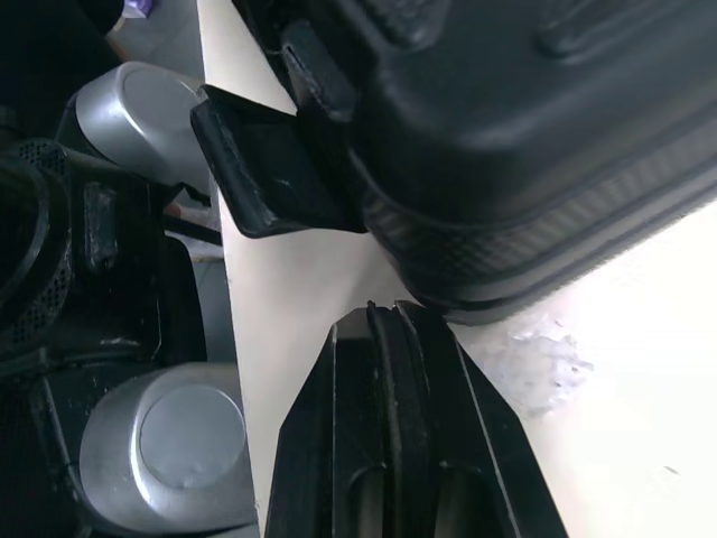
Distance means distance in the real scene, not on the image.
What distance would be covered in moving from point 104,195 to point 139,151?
0.281 ft

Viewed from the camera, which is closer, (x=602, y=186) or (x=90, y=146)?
(x=602, y=186)

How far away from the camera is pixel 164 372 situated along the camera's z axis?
22.8cm

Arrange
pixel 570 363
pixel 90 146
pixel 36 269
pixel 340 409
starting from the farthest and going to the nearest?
pixel 90 146
pixel 36 269
pixel 570 363
pixel 340 409

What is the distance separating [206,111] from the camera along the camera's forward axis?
7.8 centimetres

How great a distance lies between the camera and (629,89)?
61 mm

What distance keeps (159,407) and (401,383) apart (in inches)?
7.58

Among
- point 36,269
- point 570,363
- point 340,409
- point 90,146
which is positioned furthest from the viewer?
point 90,146

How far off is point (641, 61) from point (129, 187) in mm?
264

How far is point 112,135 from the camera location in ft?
0.972

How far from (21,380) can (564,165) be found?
26.2 centimetres

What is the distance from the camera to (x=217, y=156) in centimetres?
7.7

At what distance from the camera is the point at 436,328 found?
73mm

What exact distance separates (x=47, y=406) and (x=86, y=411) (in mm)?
18

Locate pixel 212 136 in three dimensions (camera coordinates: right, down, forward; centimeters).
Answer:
(-2.6, -2.4, 7.8)

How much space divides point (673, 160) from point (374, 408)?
2.52 inches

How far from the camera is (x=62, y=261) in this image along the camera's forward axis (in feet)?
0.670

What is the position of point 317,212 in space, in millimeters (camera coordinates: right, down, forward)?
(-8, -11, 78)

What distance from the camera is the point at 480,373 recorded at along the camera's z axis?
0.068 metres

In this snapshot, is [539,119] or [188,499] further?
[188,499]

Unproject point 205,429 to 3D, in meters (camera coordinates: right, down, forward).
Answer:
(-0.079, 0.080, 0.223)

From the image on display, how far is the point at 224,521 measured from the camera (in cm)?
22.3

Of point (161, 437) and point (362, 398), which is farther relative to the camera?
point (161, 437)
